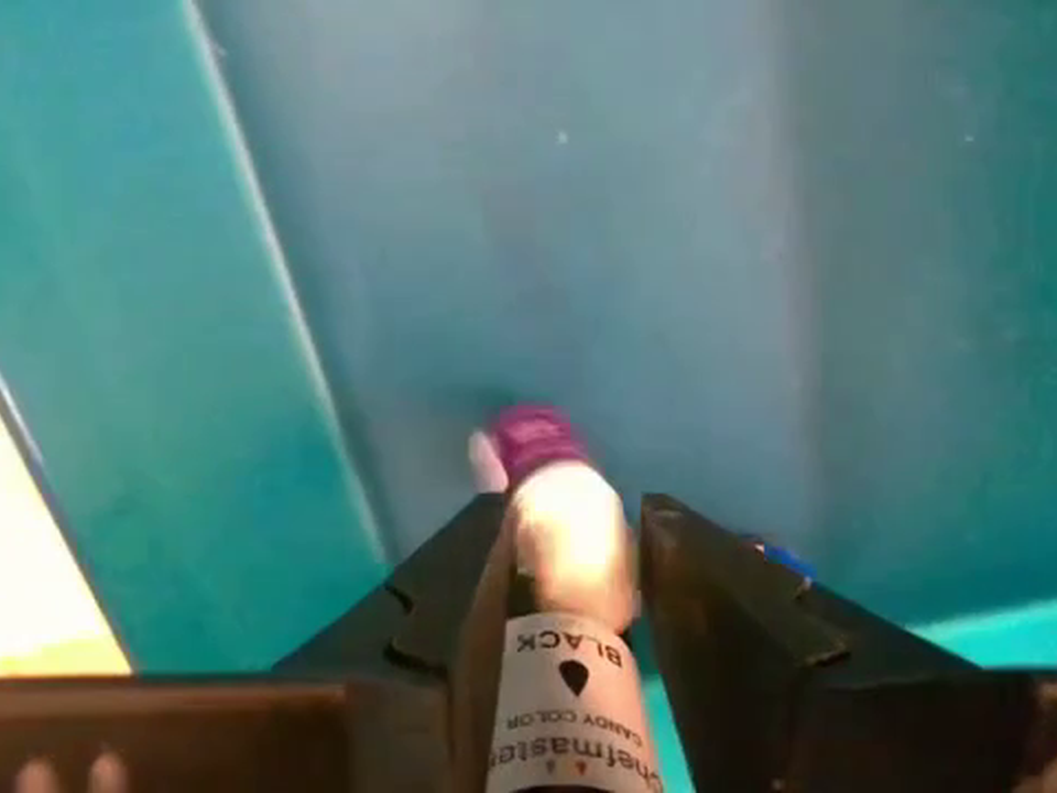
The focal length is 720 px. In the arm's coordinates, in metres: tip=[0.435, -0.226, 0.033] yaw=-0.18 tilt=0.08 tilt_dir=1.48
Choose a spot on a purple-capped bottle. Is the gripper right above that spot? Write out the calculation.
Purple-capped bottle: pixel (525, 441)
Where the gripper would land: (577, 519)
Offset right in the image: about -0.008 m
Offset up in the image: about 0.009 m
Image right, in the arm's axes = (cos(yaw), sin(yaw)) = (cos(-0.18), sin(-0.18)) = (0.984, -0.179)
Image up, in the arm's axes = (-sin(yaw), cos(yaw)) = (0.179, 0.984)
Move = offset right * image right + offset up * image up = -0.008 * (0.984, -0.179) + 0.009 * (0.179, 0.984) = (-0.006, 0.010) m
Goal = tip + move = (0.435, -0.226) + (-0.006, 0.010) = (0.429, -0.216) m
Distance to move = sqrt((-0.006)^2 + 0.010^2) = 0.012 m
Lined up (within 0.02 m)? 0.012 < 0.02, so yes
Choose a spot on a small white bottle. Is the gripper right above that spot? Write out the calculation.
Small white bottle: pixel (562, 578)
Where the gripper would land: (577, 519)
Offset right in the image: about -0.003 m
Offset up in the image: about -0.005 m
Image right, in the arm's axes = (cos(yaw), sin(yaw)) = (cos(-0.18), sin(-0.18)) = (0.984, -0.179)
Image up, in the arm's axes = (-sin(yaw), cos(yaw)) = (0.179, 0.984)
Move = offset right * image right + offset up * image up = -0.003 * (0.984, -0.179) + (-0.005) * (0.179, 0.984) = (-0.004, -0.004) m
Goal = tip + move = (0.435, -0.226) + (-0.004, -0.004) = (0.431, -0.230) m
Distance to move = sqrt((-0.004)^2 + (-0.004)^2) = 0.006 m
Lined up (within 0.02 m)? 0.006 < 0.02, so yes
